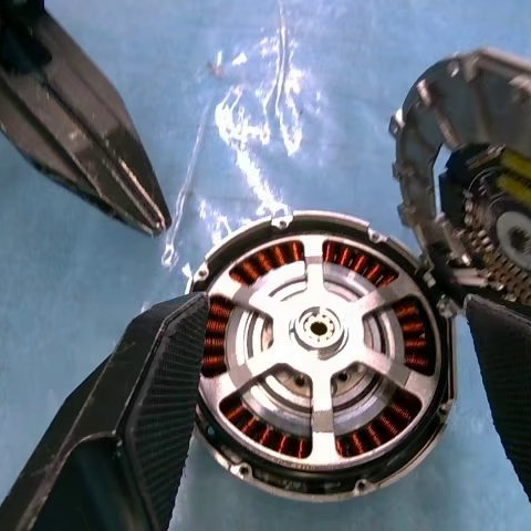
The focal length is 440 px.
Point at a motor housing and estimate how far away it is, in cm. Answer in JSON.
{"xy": [383, 478], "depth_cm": 12.8}
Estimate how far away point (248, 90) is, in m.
0.225
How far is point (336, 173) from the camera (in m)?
0.210
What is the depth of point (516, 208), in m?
0.103
